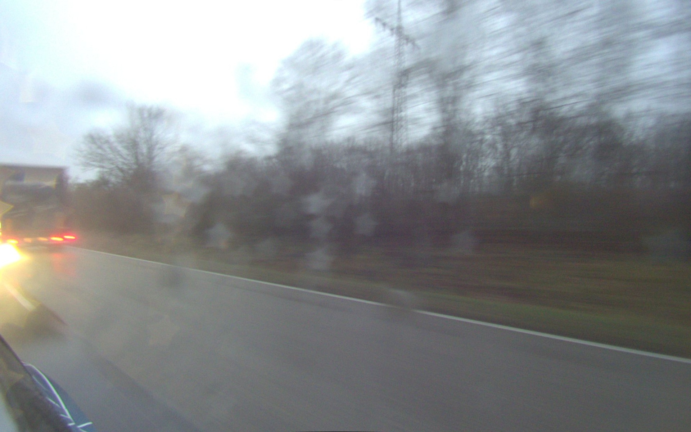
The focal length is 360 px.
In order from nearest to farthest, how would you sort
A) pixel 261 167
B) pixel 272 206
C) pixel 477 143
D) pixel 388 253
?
1. pixel 477 143
2. pixel 388 253
3. pixel 272 206
4. pixel 261 167

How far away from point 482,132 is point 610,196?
10.6ft

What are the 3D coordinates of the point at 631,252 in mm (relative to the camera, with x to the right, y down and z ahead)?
(5746, 716, 7095)

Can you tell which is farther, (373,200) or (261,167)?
(261,167)

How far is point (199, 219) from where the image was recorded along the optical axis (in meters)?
20.6

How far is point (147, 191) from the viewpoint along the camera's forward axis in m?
24.3

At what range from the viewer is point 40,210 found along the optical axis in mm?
15358

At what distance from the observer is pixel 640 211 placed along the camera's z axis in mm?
7089

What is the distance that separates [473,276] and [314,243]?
19.9 feet

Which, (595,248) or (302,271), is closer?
(595,248)

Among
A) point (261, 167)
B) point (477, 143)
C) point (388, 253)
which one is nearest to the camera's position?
point (477, 143)

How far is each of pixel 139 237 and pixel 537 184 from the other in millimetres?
23739

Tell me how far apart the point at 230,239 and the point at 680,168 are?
15.3 meters

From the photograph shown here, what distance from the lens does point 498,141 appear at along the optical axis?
897 cm

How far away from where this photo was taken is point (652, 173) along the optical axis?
7459mm

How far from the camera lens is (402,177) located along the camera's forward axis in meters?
10.7

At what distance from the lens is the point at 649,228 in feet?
23.1

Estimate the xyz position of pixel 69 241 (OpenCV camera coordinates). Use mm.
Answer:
(-12170, 1176, 16177)

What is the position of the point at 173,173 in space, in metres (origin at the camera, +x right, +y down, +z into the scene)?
(-10.46, -2.52, 22.51)

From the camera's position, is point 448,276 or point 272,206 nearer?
point 448,276

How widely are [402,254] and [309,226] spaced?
482 centimetres

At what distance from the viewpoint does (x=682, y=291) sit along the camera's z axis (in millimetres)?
5982

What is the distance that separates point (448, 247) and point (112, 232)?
28.7 m
